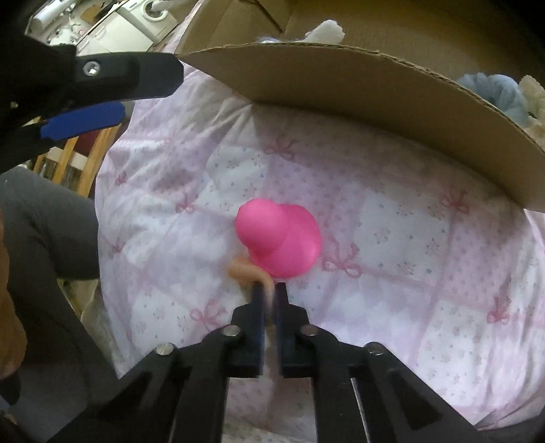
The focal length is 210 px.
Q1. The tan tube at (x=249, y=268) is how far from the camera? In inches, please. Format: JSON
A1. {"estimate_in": 4.8}

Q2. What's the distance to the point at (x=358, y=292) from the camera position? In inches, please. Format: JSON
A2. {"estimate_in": 4.5}

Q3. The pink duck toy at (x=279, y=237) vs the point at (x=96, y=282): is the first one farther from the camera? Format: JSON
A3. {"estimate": false}

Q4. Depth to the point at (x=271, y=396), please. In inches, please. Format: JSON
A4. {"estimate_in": 3.6}

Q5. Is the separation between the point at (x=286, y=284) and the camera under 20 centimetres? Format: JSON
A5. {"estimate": true}

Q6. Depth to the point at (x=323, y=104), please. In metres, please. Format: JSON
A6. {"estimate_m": 0.135}

